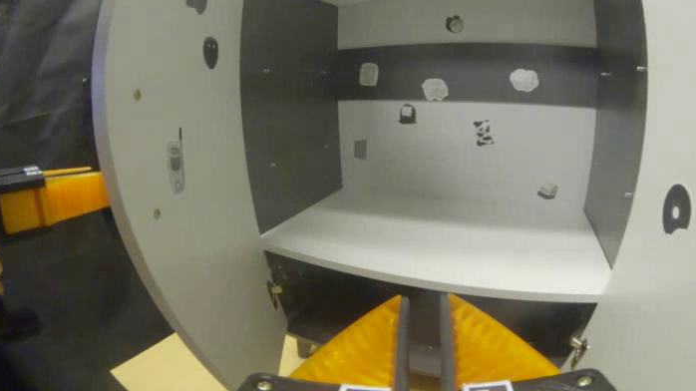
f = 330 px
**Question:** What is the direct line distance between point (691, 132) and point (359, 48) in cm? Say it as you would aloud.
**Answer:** fifty-five centimetres

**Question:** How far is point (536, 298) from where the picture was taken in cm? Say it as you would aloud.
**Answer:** twenty-seven centimetres

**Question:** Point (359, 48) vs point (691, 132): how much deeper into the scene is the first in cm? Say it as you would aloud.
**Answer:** forty-four centimetres

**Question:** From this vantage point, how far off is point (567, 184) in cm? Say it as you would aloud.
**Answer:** forty-four centimetres

